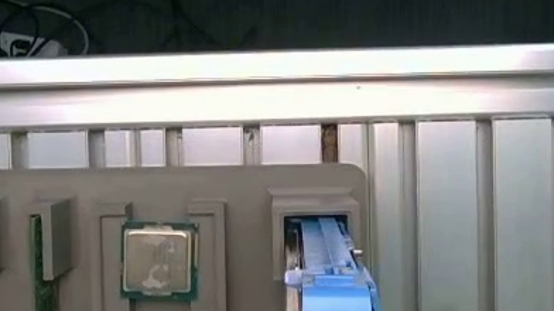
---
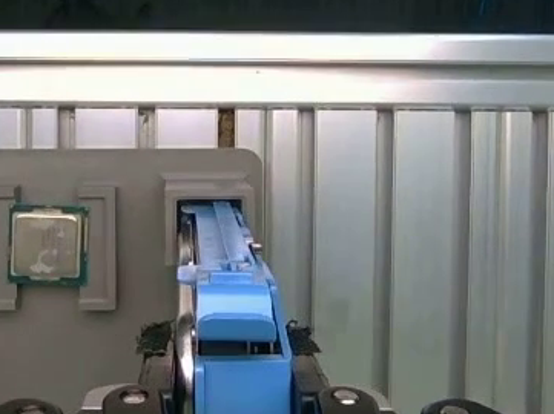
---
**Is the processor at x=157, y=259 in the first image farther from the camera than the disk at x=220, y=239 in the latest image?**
Yes

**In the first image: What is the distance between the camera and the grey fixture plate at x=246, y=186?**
Approx. 27.8 cm

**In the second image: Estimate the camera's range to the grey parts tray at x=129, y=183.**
Approx. 29.3 cm

